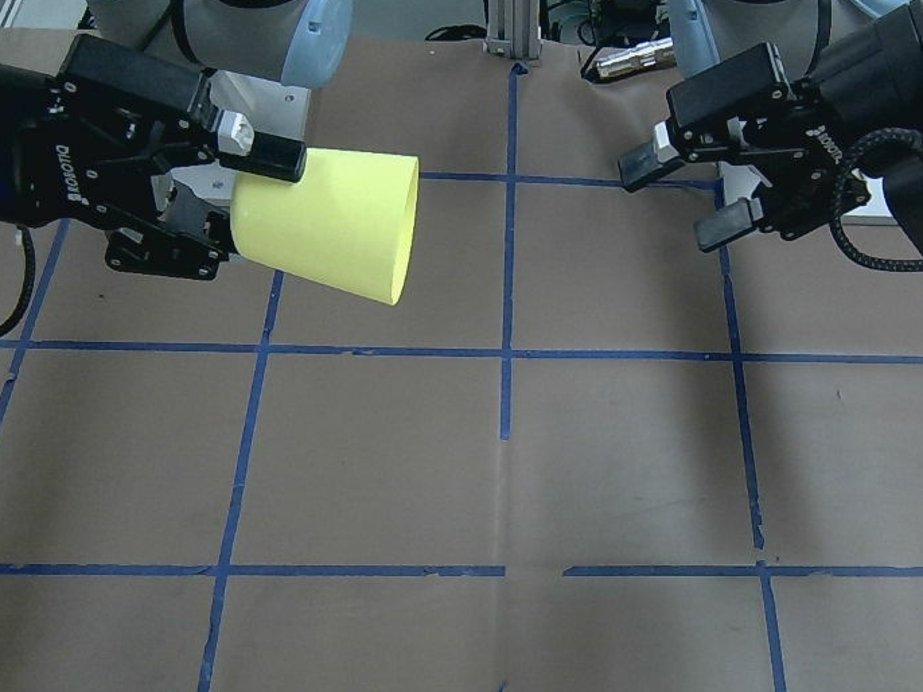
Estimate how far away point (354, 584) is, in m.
0.837
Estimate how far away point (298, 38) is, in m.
0.896
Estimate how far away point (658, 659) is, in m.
0.819
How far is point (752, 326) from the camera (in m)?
1.001
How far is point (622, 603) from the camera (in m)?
0.841
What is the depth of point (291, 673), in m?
0.800
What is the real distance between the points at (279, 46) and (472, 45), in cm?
34.3
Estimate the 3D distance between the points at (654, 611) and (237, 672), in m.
0.363
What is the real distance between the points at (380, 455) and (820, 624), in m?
0.439
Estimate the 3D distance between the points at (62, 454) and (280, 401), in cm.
20.6
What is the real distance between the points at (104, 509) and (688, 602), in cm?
54.3
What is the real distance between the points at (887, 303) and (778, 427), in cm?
21.5
